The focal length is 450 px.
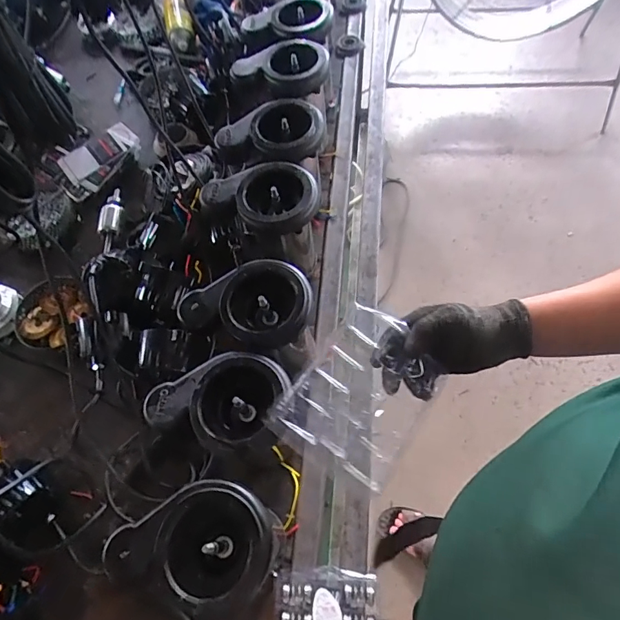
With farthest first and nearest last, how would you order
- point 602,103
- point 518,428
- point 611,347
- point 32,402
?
point 602,103 → point 518,428 → point 32,402 → point 611,347

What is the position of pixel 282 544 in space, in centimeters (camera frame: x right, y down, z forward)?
(-3.7, 32.0, 60.9)

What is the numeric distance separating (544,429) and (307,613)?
1.268ft

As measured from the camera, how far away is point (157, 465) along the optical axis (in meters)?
0.658

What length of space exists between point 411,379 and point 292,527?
11.20 inches

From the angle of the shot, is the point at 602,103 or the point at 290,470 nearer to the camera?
the point at 290,470

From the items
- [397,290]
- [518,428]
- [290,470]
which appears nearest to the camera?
[290,470]

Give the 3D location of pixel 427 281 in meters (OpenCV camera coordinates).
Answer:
(0.481, -0.115, 1.836)

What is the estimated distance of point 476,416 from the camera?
145.7cm

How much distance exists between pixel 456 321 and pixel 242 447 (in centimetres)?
26.7

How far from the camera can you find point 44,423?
69.9 cm

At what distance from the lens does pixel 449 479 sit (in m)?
1.437

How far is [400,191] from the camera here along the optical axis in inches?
77.47

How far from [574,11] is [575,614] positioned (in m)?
2.355

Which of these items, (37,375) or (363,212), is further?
(363,212)

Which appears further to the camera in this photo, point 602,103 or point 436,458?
point 602,103

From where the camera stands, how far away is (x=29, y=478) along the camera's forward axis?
0.601 meters

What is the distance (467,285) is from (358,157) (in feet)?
2.297

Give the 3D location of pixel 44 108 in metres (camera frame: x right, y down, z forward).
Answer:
(-0.275, -0.210, 0.464)

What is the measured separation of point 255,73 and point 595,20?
189.3 cm

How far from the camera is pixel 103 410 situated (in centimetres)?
70.5

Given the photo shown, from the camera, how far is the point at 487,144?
207.1 centimetres

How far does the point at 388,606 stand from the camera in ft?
4.027
